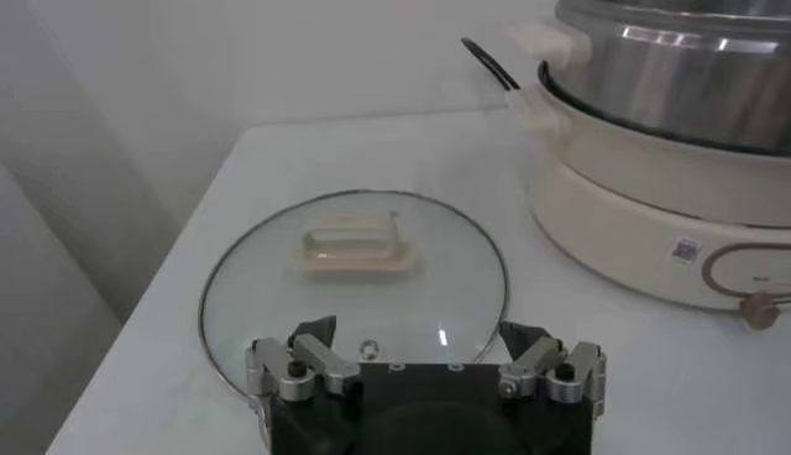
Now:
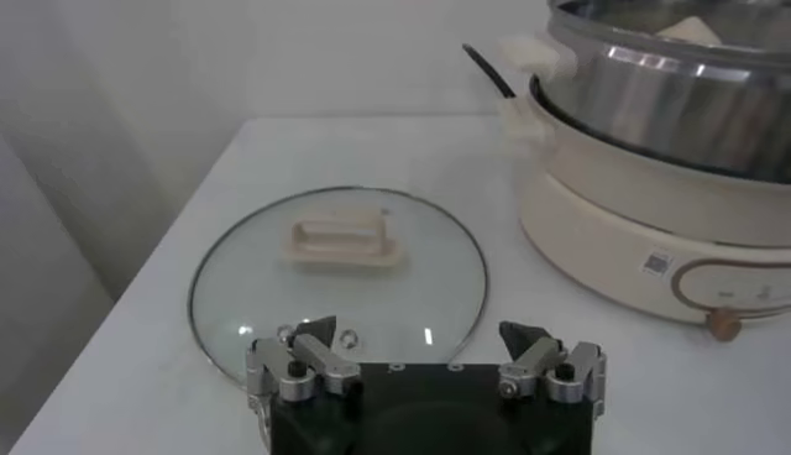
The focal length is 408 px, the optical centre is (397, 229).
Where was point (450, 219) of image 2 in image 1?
[461, 218]
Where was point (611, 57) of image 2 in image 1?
[625, 37]
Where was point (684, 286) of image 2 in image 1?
[715, 273]
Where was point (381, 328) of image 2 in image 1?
[399, 335]
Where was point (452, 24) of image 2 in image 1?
[450, 21]
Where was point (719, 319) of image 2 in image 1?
[755, 306]
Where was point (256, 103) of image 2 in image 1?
[255, 113]
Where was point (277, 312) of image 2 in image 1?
[290, 324]
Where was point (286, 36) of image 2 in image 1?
[282, 44]
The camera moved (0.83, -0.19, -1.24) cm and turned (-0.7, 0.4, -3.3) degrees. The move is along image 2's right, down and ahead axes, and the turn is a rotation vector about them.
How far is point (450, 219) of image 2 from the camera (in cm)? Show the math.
In image 1: (461, 218)
Lens distortion: small
Corrected for the turn = (461, 218) rotated by (0.7, -0.4, 3.3) degrees = (459, 217)
Parallax in x = 459 - 450 = 9 px, too small to triangulate
Depth ≈ 45.8 cm
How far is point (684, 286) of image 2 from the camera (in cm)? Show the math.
In image 1: (715, 273)
Lens distortion: small
Corrected for the turn = (715, 273) rotated by (0.7, -0.4, 3.3) degrees = (707, 286)
Parallax in x = 707 - 684 = 23 px
Pixels from centre = 707 - 397 = 310 px
Depth = (focal length · move right - pixels from centre · move ahead) / parallax = (408 · 0.83 - 310 · (-1.24)) / 23 = (338.64 - (-384.4)) / 23 = 723.04 / 23 = 31.4 cm
